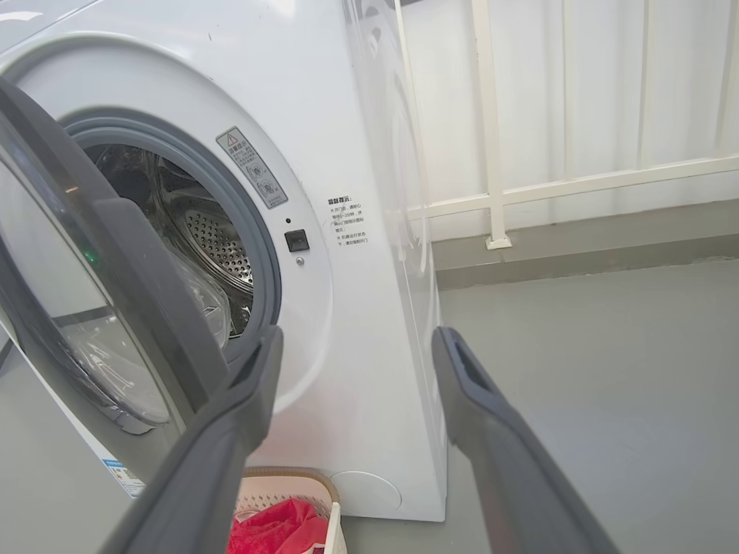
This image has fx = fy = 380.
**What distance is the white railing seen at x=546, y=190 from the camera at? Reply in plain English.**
Close to 101.7 cm.

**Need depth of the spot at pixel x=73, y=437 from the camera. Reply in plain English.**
It's roughly 85.5 cm from the lens.

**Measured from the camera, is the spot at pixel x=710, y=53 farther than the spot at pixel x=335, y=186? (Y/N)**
Y.

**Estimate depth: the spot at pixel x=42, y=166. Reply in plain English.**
Close to 16.2 cm.

